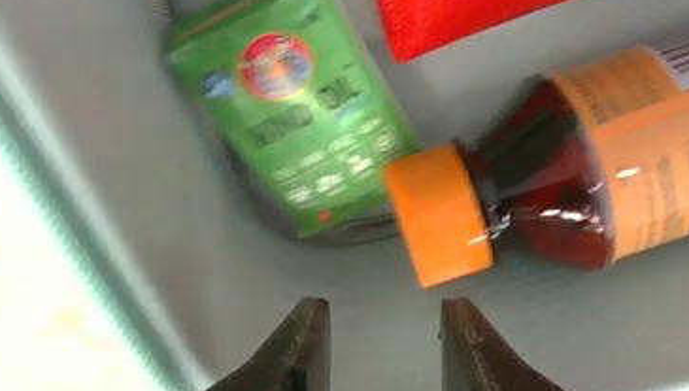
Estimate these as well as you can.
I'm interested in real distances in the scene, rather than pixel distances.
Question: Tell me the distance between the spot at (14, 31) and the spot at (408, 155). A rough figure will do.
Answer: 92 millimetres

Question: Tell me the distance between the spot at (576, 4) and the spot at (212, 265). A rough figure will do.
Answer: 98 millimetres

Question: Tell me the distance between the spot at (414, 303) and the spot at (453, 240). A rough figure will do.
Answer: 21 millimetres

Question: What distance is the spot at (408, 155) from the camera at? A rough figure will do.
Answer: 184 millimetres

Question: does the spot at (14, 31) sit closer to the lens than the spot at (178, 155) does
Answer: yes

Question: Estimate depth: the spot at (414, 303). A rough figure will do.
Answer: 186 millimetres

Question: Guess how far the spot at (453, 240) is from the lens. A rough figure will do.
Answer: 173 millimetres

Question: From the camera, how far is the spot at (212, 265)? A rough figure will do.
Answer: 167 millimetres

